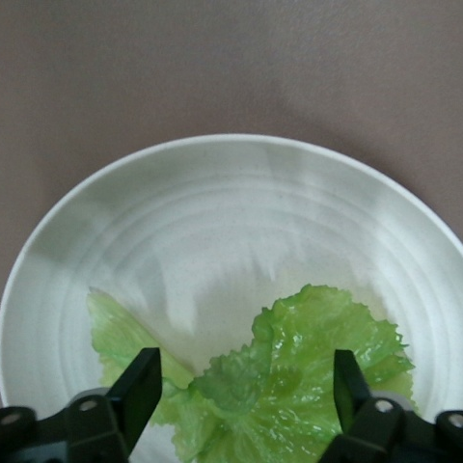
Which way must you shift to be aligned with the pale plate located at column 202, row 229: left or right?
left
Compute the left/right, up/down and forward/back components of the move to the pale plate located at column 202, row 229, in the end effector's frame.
left 0.021m; up 0.064m; forward 0.012m
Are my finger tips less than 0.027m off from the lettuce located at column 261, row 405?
yes
